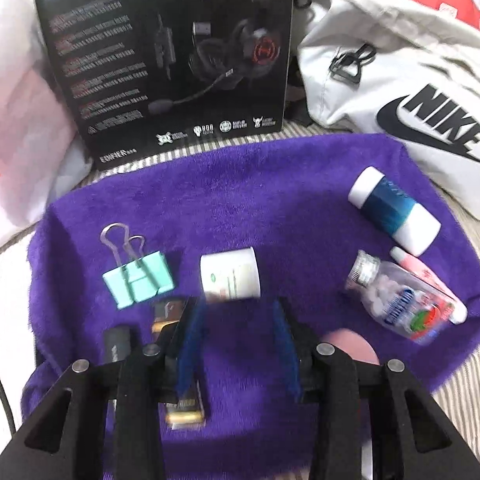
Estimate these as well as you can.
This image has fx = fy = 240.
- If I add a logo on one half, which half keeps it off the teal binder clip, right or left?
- Right.
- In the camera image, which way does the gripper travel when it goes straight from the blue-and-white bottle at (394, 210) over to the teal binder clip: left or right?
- Left.
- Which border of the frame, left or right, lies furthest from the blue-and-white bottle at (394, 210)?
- Left.
